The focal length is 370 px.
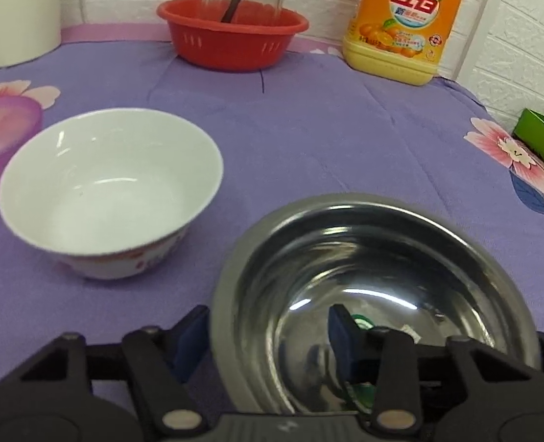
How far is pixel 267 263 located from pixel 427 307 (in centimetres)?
8.5

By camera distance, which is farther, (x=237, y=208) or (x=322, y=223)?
(x=237, y=208)

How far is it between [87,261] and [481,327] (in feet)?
0.591

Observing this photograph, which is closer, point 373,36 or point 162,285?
point 162,285

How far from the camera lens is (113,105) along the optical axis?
0.977 feet

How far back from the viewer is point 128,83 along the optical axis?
0.333m

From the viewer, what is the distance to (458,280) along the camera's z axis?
0.166 metres

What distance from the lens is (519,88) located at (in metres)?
0.609

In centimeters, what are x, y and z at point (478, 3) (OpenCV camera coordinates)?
(35.8, -38.8, 48.4)

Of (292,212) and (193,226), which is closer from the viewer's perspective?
(292,212)

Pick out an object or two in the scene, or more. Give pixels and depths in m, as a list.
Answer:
- steel bowl (377,271): 0.176 m
- white bowl (110,188): 0.199 m

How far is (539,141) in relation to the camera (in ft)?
1.999

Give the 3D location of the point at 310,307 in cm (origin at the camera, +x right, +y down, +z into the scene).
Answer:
(1.7, 4.0, 16.5)

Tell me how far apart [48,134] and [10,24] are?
323 millimetres

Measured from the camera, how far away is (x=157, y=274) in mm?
182

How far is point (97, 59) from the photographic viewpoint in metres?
0.378

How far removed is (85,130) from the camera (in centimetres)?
18.8

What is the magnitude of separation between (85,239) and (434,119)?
0.386m
